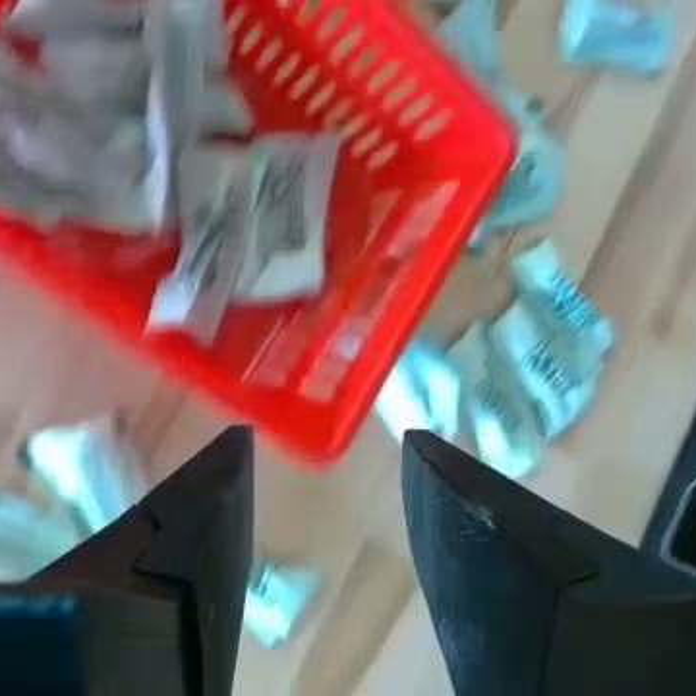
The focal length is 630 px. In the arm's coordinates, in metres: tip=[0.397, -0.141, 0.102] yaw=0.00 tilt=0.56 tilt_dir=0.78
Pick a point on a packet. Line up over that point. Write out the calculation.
Packet: pixel (294, 155)
Spot straight below the gripper: (186, 424)
Error right in the image: about 0.036 m
Error up in the image: about 0.090 m
Image right, in the arm's axes = (cos(yaw), sin(yaw)) = (cos(0.00), sin(0.00)) = (1.000, 0.000)
Image up, in the arm's axes = (-sin(yaw), cos(yaw)) = (0.000, 1.000)
Move = error right * image right + error up * image up = 0.036 * (1.000, 0.000) + 0.090 * (0.000, 1.000) = (0.036, 0.090) m
Target = tip + move = (0.397, -0.141) + (0.036, 0.090) = (0.433, -0.051) m
Distance to move = sqrt(0.036^2 + 0.090^2) = 0.097 m
Lined up already (within 0.02 m)? 0.097 >= 0.02, so no
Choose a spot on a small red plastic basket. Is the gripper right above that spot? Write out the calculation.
Small red plastic basket: pixel (341, 70)
Spot straight below the gripper: (186, 424)
Error right in the image: about 0.038 m
Error up in the image: about 0.107 m
Image right, in the arm's axes = (cos(yaw), sin(yaw)) = (cos(0.00), sin(0.00)) = (1.000, 0.000)
Image up, in the arm's axes = (-sin(yaw), cos(yaw)) = (0.000, 1.000)
Move = error right * image right + error up * image up = 0.038 * (1.000, 0.000) + 0.107 * (0.000, 1.000) = (0.038, 0.107) m
Target = tip + move = (0.397, -0.141) + (0.038, 0.107) = (0.435, -0.034) m
Distance to move = sqrt(0.038^2 + 0.107^2) = 0.114 m
Lined up (within 0.02 m)? 0.114 >= 0.02, so no
